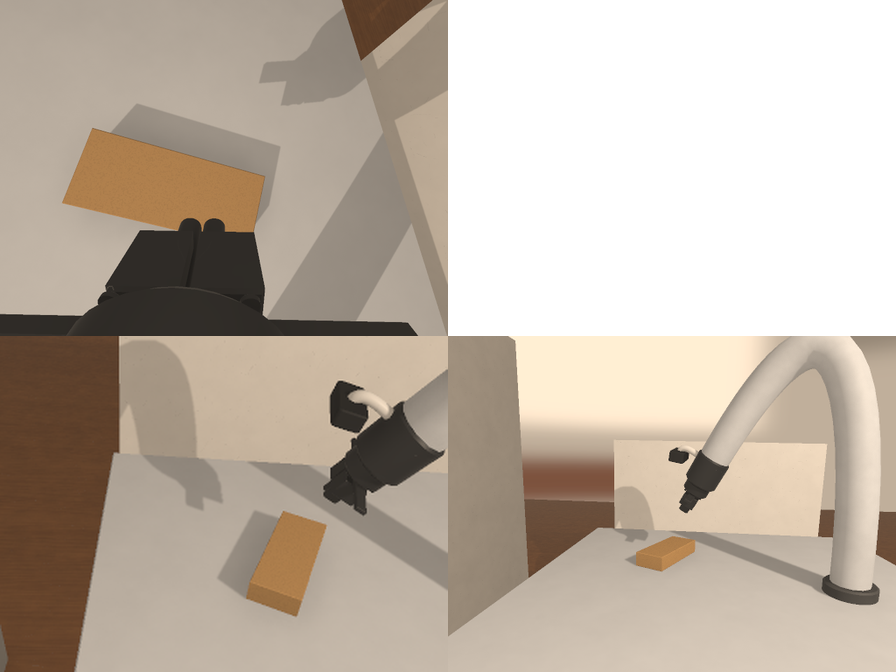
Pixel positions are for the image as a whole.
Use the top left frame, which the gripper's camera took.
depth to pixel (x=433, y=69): 41.9 cm
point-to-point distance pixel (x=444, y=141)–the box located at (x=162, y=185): 53.5 cm
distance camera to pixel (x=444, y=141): 42.1 cm
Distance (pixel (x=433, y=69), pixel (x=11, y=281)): 68.8 cm
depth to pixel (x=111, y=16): 24.3 cm
